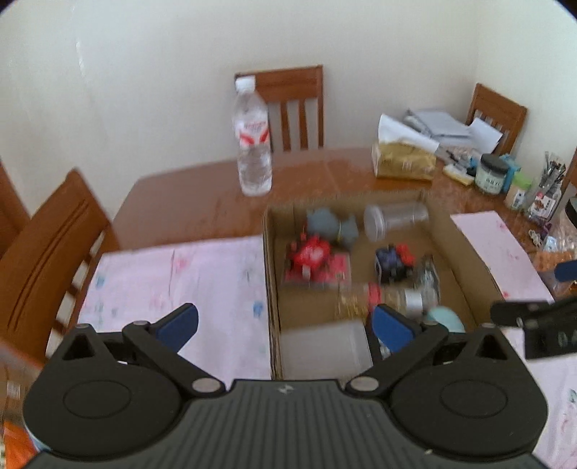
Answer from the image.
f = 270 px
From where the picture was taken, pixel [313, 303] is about 31.0 centimetres away.
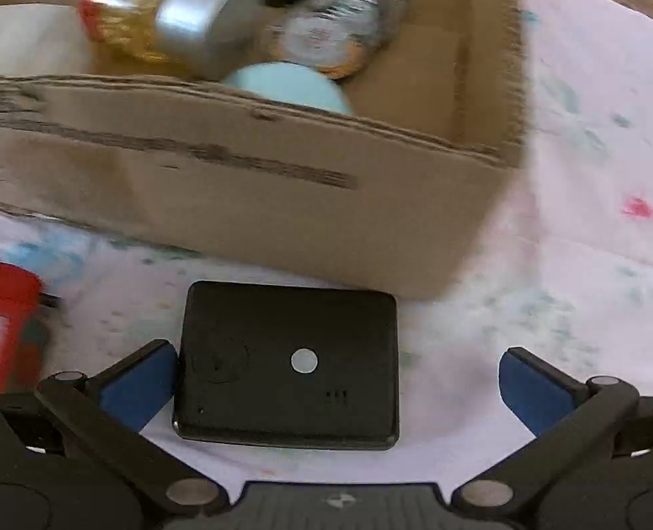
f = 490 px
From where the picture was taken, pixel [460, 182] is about 10.1 centimetres away.
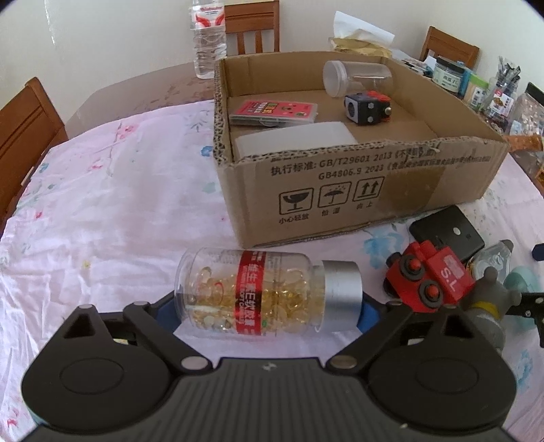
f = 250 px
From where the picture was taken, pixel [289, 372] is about 5.6 centimetres away.
